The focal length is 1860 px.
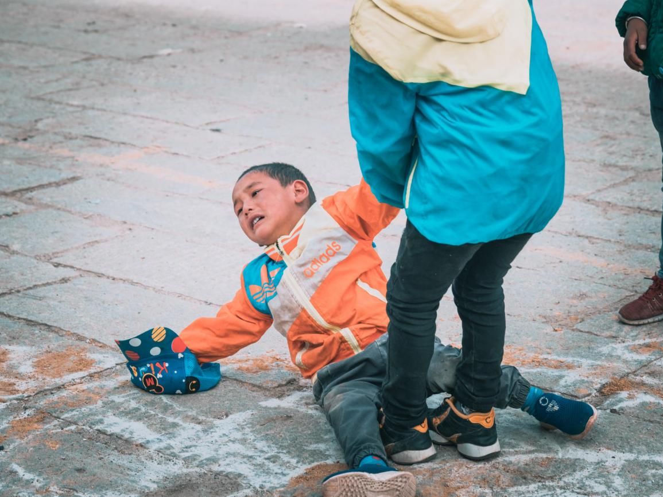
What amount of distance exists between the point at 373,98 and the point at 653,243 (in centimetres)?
424

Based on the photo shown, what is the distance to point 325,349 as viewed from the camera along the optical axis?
17.7 feet

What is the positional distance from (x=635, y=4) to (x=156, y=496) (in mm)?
2756

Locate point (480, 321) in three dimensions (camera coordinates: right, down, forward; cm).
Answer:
(38, 19, 477)

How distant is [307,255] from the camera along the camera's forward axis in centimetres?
540

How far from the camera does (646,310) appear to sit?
6.68 m

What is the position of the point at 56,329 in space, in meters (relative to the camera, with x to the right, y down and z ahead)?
(-0.98, 0.29, 6.64)

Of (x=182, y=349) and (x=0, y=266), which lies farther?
(x=0, y=266)

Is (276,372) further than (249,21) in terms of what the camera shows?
No

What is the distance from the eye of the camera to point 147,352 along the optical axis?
5714mm

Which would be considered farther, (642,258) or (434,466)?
(642,258)

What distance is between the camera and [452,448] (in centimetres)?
506

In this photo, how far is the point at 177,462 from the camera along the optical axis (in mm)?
4917

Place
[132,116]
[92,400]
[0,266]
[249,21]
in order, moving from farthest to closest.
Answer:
[249,21] → [132,116] → [0,266] → [92,400]

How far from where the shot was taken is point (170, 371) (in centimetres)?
562

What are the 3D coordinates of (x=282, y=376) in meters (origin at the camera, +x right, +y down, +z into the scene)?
(-0.16, 0.42, 6.05)

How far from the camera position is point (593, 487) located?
4.63 metres

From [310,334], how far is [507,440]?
0.69 m

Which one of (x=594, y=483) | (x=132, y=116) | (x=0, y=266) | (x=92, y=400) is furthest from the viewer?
(x=132, y=116)

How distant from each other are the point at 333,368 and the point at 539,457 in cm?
69

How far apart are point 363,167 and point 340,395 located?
82cm

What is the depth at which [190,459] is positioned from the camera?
16.3 ft

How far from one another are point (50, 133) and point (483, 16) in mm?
7750
